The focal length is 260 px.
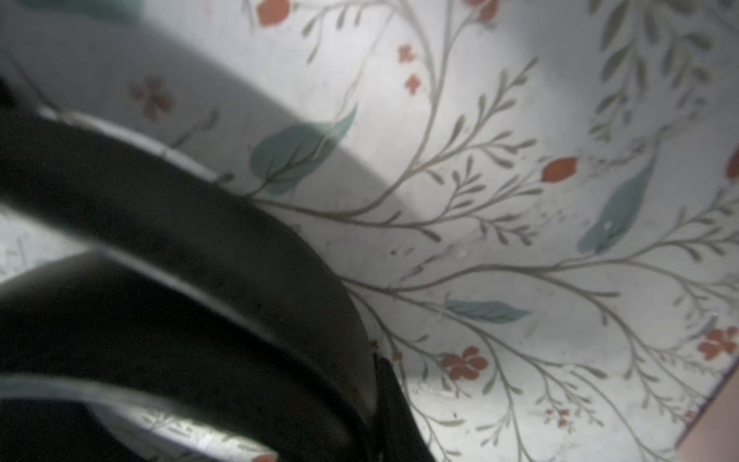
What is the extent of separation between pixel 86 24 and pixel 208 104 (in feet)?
0.103

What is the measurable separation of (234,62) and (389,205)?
0.053m

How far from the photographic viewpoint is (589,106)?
0.069 m

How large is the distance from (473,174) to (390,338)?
59 mm

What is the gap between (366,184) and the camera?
0.246 feet

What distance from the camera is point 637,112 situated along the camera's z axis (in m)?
0.069

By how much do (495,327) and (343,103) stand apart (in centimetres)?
8.5

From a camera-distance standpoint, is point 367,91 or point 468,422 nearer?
point 367,91

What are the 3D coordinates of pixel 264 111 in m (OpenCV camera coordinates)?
(-0.025, -0.028, 0.069)

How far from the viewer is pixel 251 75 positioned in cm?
6.6

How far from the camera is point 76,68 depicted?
0.215 ft

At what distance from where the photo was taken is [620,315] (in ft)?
0.294

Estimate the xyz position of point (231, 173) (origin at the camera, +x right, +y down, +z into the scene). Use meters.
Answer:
(-0.036, -0.014, 0.074)

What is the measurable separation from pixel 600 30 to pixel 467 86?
3.3 centimetres

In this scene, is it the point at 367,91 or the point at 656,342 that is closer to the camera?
the point at 367,91

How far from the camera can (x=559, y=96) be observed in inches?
2.67

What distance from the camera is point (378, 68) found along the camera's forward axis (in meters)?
0.065

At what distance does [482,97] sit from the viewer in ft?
0.222

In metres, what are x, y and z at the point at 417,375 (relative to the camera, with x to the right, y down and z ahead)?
(0.022, 0.053, 0.098)

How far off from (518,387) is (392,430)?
6.7 centimetres
